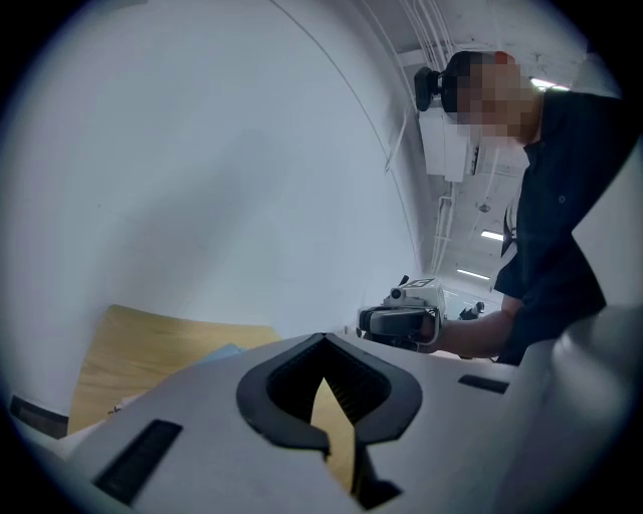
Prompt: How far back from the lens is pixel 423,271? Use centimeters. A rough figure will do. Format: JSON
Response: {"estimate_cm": 515}

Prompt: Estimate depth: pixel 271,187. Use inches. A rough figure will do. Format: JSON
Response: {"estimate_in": 20}

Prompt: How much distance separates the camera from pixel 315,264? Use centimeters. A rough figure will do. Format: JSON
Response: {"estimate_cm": 77}

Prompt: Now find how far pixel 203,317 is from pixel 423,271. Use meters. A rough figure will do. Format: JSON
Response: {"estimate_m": 6.40}

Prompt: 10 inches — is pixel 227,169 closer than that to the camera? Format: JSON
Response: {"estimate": false}

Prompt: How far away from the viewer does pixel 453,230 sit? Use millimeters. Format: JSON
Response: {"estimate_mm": 3584}

